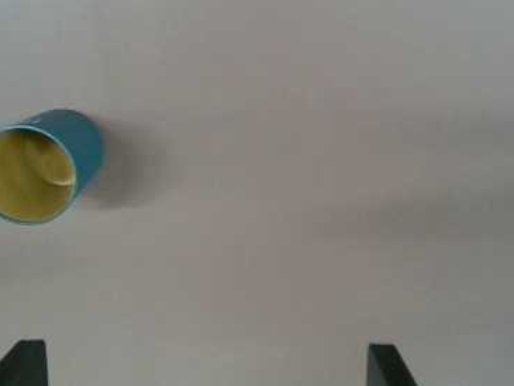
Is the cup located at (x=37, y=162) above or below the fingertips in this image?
Above
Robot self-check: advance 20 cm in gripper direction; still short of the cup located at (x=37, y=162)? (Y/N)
Y
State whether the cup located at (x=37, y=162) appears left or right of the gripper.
Left
